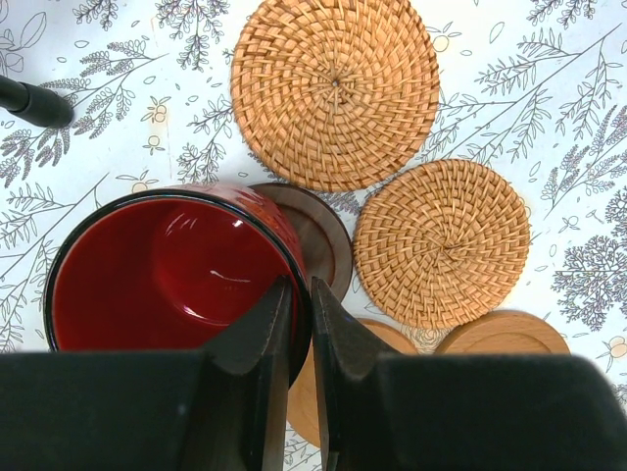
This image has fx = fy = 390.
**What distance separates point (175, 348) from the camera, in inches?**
Roughly 6.6 inches.

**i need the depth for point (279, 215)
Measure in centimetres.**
About 18.6 centimetres.

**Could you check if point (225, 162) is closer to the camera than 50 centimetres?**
yes

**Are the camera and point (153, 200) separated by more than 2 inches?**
yes

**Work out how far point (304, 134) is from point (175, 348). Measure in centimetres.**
It comes to 12.1 centimetres.

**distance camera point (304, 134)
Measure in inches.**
Around 7.9 inches.

